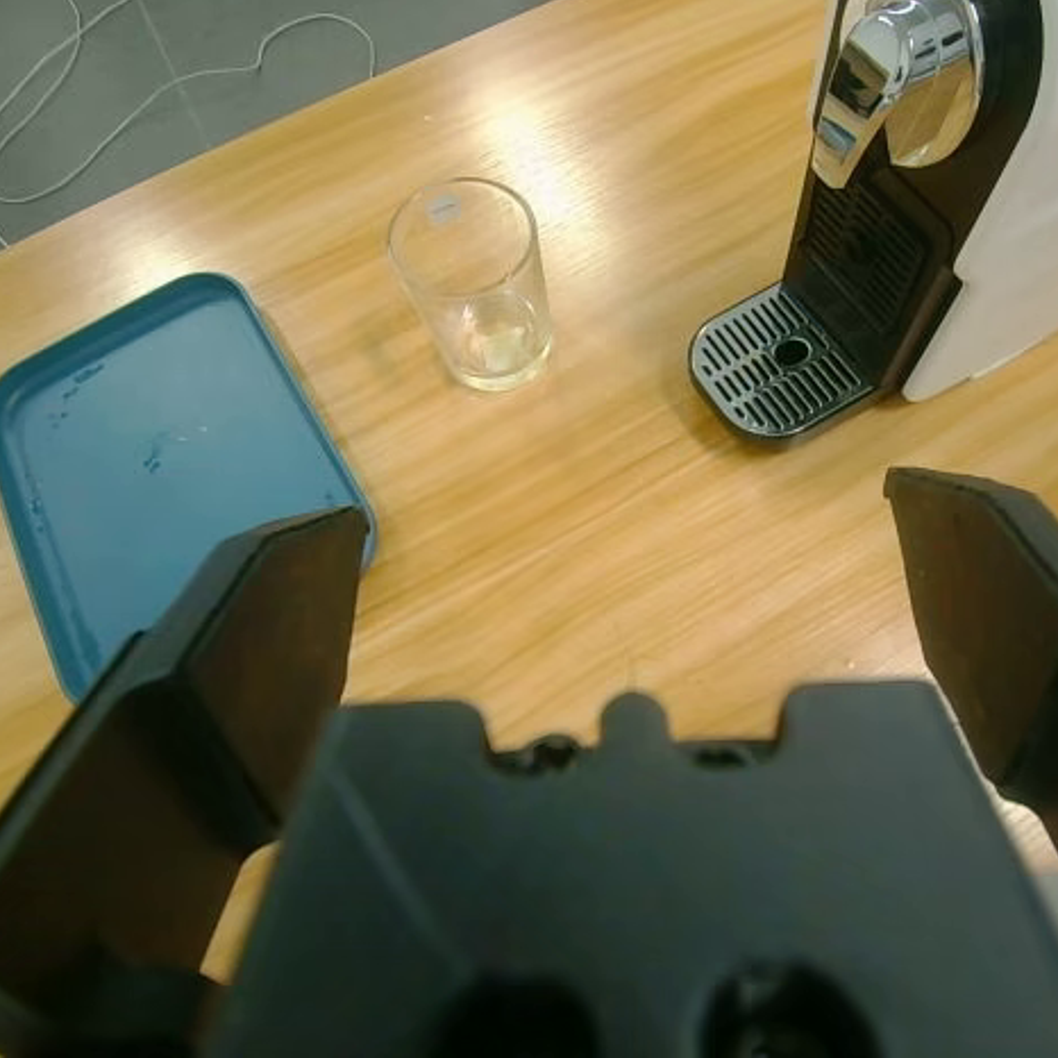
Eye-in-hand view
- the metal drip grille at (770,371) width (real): 3 inches
